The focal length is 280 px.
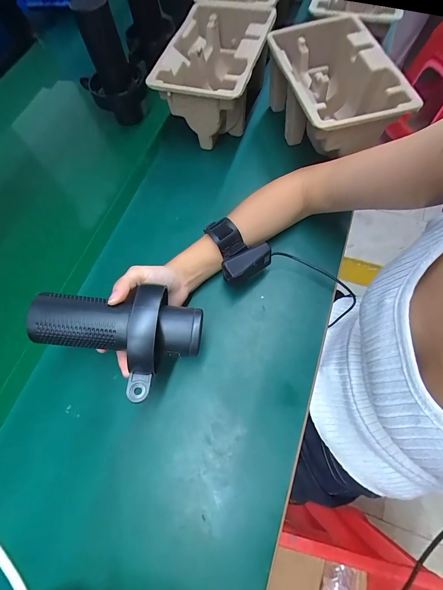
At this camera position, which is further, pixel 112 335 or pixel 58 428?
pixel 58 428

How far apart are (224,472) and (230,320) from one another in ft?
0.587

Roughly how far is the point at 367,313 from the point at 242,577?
0.297 metres

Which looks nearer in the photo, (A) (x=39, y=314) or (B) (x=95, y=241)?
(A) (x=39, y=314)

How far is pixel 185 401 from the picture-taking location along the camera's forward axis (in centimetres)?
34.6

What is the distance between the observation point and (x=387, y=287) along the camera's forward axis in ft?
0.898

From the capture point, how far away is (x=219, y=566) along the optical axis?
0.952 feet

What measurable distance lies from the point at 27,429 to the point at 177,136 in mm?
490

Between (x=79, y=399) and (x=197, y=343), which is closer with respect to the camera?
(x=197, y=343)

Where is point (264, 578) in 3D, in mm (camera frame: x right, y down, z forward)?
(43, 285, 283)

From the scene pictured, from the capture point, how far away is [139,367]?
282 mm

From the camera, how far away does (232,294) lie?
39.8 cm

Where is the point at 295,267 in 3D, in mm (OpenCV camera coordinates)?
(104, -39, 397)

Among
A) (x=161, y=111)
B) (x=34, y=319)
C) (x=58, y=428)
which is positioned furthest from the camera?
(x=161, y=111)

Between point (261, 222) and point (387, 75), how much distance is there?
0.870ft

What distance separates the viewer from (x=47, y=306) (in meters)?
0.285

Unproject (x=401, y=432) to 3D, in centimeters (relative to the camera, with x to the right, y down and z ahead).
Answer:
(15.5, 11.8, 24.2)

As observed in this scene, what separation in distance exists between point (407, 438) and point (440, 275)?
0.143 metres

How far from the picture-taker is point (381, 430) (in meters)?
0.345

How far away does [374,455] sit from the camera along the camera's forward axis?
375mm

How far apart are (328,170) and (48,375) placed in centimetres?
44.9

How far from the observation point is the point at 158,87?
1.307 ft

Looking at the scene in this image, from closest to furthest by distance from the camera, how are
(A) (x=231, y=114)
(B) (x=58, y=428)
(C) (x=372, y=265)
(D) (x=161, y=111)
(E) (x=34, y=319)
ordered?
(E) (x=34, y=319) < (B) (x=58, y=428) < (A) (x=231, y=114) < (D) (x=161, y=111) < (C) (x=372, y=265)
